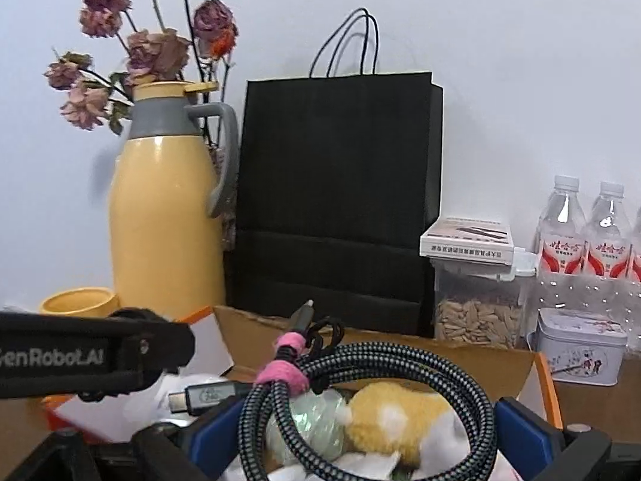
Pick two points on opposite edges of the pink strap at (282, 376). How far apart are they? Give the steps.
Real size: about 1.6 cm
Opposite edges: (262, 369), (308, 385)
Apparent size = sqrt((308 - 262)^2 + (385 - 369)^2) = 49 px
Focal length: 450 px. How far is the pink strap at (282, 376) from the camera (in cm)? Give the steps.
Depth = focal length * real size / apparent size = 450 * 1.6 / 49 = 14.7 cm
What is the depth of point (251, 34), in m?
0.59
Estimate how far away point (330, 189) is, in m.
0.52
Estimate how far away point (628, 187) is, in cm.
51.2
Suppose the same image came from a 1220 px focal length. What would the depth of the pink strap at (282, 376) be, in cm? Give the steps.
Depth = focal length * real size / apparent size = 1220 * 1.6 / 49 = 39.8 cm
